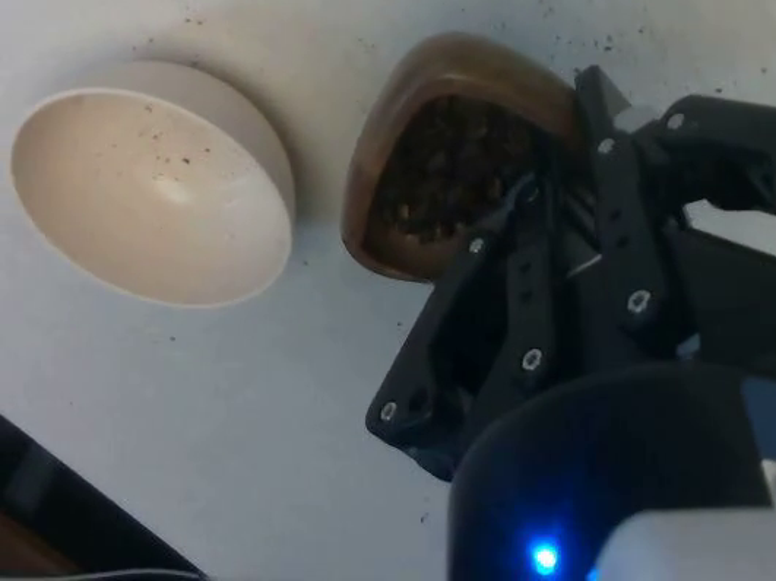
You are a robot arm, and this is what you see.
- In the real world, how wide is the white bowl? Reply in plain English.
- Edge to edge, the white bowl spans 11.6cm.
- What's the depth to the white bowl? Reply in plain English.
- The scene depth at the white bowl is 42.9cm.
